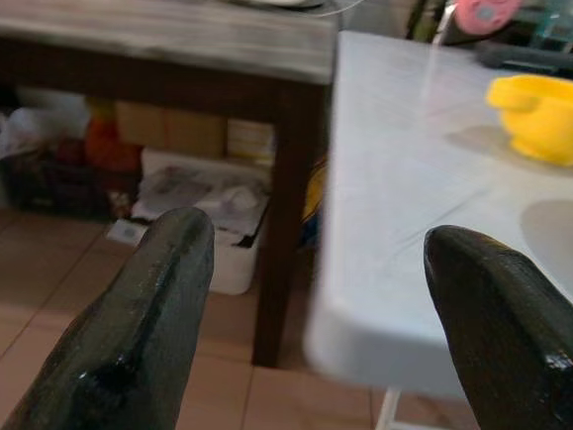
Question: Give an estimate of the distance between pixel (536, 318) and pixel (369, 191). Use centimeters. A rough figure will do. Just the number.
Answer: 20

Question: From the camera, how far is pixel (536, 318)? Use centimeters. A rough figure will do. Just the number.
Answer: 6

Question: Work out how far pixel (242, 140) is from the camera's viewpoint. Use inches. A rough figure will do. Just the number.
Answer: 44

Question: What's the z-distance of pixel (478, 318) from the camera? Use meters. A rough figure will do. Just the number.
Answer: 0.08

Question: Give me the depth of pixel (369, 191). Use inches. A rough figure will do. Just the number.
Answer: 10

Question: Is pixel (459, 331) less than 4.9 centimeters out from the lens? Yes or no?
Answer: no

